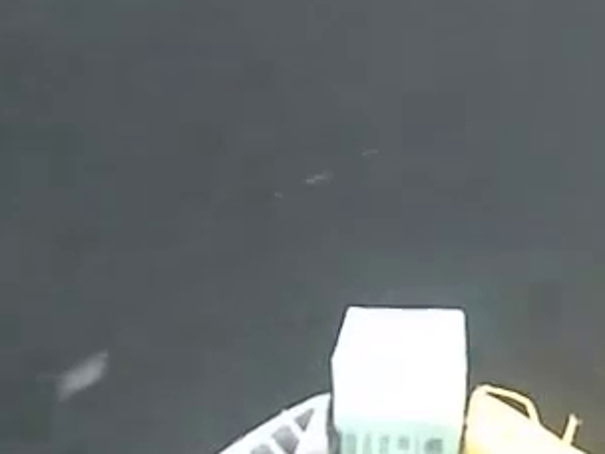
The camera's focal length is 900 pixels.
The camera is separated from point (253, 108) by two hundred ninety-one millimetres.
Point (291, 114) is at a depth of two hundred ninety-six millimetres.
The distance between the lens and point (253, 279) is two hundred eighty millimetres.
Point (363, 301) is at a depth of two hundred ninety-two millimetres.
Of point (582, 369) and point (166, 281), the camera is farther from point (582, 369).
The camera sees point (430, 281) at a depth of three hundred three millimetres.
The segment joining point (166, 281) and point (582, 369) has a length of one hundred fifty-three millimetres.
